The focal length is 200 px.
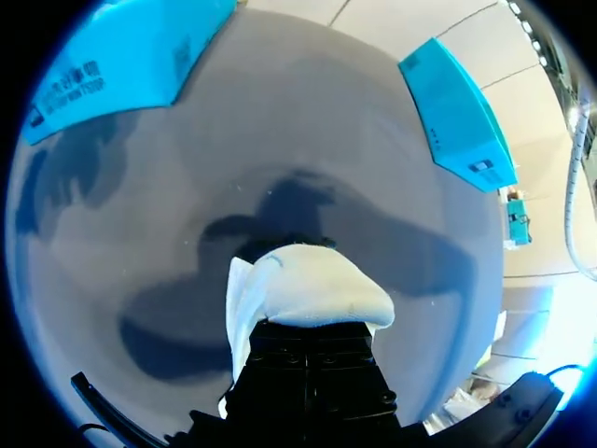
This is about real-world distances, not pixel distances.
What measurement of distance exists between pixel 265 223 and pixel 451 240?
329 mm

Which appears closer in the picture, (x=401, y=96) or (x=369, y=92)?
(x=369, y=92)

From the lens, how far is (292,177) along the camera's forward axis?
0.602ft

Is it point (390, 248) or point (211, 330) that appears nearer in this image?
point (211, 330)

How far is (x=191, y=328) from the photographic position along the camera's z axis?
0.130 m

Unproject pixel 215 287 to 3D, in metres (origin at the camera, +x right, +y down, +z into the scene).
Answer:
(-0.080, 0.048, 0.145)

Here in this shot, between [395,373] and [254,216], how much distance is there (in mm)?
293

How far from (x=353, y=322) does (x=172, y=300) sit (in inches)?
5.67

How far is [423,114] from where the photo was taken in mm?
301

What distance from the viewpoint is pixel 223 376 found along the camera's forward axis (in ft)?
0.433

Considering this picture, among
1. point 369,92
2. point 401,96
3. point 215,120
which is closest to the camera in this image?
point 215,120

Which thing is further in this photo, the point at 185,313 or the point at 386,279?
the point at 386,279

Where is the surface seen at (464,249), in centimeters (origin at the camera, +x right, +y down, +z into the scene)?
(32.1, 4.2, 32.3)

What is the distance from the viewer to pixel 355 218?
0.208 meters

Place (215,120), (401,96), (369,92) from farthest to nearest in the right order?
(401,96), (369,92), (215,120)

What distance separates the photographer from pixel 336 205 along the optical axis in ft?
0.656

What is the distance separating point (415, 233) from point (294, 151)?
7.64 inches

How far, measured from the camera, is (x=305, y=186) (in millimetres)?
188

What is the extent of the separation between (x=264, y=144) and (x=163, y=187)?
104 millimetres

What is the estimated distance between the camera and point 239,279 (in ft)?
0.474

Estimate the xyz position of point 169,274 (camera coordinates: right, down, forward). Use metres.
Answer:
(-0.118, 0.038, 0.129)

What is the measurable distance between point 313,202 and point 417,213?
16.6 cm

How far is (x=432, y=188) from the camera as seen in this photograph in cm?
28.5
